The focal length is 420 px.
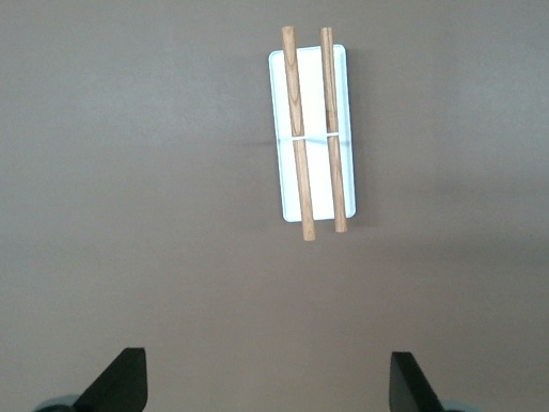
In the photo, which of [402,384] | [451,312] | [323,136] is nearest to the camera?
[402,384]

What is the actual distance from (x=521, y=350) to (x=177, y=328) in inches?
21.44

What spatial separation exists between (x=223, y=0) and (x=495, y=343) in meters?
0.65

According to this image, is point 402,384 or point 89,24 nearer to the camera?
point 402,384

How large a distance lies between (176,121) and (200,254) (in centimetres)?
20.4

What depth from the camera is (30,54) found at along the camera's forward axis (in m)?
0.62

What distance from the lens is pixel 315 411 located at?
66.7 centimetres

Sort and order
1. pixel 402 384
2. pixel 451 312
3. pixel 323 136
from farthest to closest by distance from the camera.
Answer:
1. pixel 451 312
2. pixel 323 136
3. pixel 402 384

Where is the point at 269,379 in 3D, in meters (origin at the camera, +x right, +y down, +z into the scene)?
(-0.008, 0.283, 0.667)

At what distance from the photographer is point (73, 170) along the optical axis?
64.5 cm

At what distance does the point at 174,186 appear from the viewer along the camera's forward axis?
0.63m

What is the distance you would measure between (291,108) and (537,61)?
0.36 meters

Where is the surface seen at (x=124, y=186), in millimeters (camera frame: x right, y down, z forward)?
(-227, -30, 641)

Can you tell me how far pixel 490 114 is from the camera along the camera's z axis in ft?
1.87

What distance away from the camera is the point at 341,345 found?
2.116ft

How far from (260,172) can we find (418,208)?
23.9 centimetres

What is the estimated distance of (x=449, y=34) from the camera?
0.56 m

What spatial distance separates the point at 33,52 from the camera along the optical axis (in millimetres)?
623

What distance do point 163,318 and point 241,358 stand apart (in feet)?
0.46

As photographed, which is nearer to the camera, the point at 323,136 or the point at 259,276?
the point at 323,136

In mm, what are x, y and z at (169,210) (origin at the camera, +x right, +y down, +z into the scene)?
(-160, 8, 640)

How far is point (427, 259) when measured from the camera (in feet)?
2.00

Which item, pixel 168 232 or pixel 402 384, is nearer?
pixel 402 384
